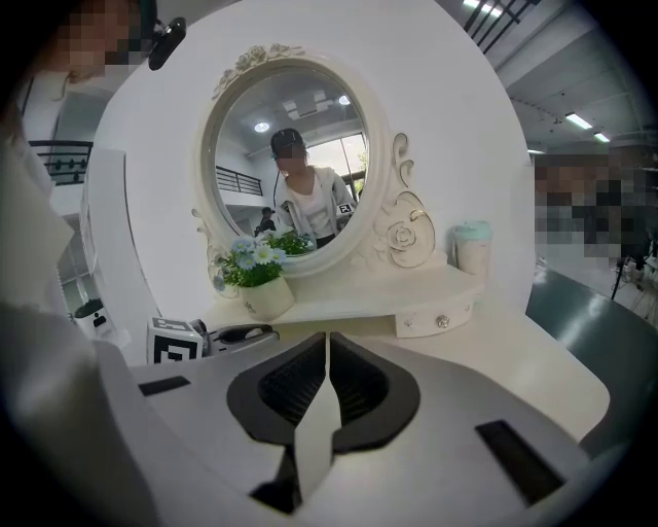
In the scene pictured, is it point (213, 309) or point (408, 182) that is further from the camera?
point (213, 309)

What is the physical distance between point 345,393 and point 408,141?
420 millimetres

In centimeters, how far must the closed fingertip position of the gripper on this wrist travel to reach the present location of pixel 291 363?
4.0

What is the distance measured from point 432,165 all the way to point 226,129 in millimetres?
571

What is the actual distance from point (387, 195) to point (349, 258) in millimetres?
166

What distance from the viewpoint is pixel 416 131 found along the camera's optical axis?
10.33 inches

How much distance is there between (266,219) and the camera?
15.29 inches

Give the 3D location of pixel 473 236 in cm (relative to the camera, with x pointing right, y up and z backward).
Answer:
(30.3, 5.0, -26.0)

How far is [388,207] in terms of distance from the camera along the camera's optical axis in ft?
1.041

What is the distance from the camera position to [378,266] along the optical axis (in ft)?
1.184

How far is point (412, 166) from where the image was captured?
0.284m

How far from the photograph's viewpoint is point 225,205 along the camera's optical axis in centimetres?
39.1

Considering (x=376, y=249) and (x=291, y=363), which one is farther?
(x=376, y=249)

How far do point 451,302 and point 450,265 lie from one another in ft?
0.482

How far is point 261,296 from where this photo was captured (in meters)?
0.296

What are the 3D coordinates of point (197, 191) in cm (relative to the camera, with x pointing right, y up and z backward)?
(-38.7, 19.7, -35.1)

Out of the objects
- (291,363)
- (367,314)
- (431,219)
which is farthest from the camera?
(431,219)

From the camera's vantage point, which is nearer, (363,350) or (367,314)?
(363,350)

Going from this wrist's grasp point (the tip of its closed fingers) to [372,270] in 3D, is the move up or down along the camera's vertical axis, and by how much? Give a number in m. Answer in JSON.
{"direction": "up", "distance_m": 0.028}

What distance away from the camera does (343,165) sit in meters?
0.338

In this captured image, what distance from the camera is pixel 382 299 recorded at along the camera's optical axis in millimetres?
293

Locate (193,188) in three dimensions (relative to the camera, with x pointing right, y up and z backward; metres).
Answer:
(-0.415, 0.215, -0.356)

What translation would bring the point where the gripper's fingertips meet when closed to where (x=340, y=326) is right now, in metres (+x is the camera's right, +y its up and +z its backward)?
(0.032, -0.112, -0.257)

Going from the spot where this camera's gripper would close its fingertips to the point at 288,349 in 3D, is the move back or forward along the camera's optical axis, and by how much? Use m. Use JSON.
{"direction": "back", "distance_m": 0.022}

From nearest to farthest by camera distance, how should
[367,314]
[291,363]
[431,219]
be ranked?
1. [291,363]
2. [367,314]
3. [431,219]

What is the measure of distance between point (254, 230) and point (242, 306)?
22.1cm

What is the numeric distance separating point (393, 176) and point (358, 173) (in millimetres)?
83
